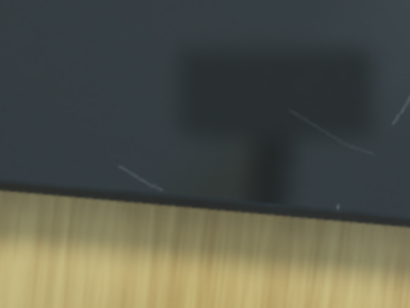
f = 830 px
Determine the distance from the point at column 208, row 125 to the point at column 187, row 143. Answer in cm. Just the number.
0.4
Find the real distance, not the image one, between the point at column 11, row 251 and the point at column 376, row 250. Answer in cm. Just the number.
5.8
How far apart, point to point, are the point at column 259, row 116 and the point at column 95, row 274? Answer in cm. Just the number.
3.8
